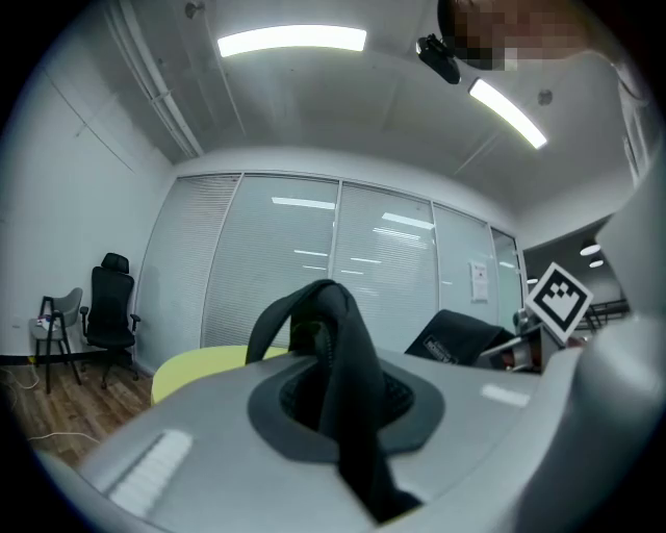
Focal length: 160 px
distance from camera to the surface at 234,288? Approximately 1.25 meters
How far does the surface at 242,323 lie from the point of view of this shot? Approximately 1.19 meters
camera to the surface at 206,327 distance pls Approximately 1.13 meters
